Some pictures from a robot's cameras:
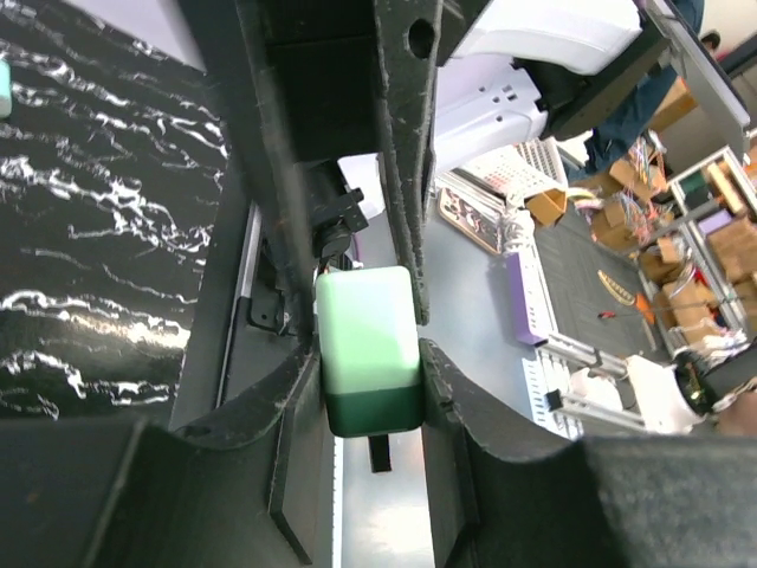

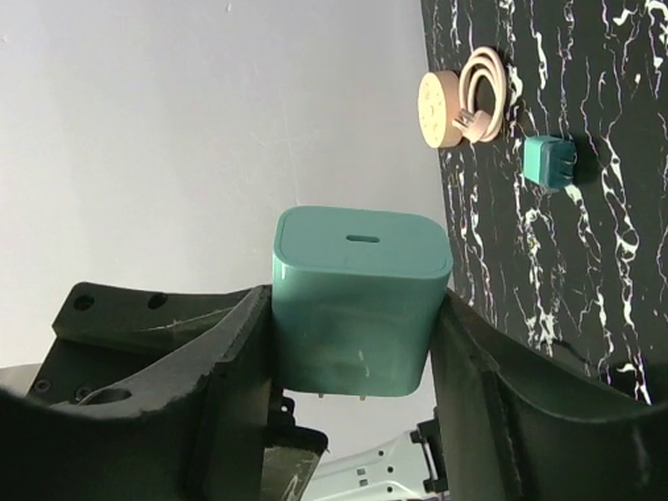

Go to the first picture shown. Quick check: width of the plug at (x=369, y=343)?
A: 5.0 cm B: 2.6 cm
B
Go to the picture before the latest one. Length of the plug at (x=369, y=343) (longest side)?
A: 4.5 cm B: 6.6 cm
A
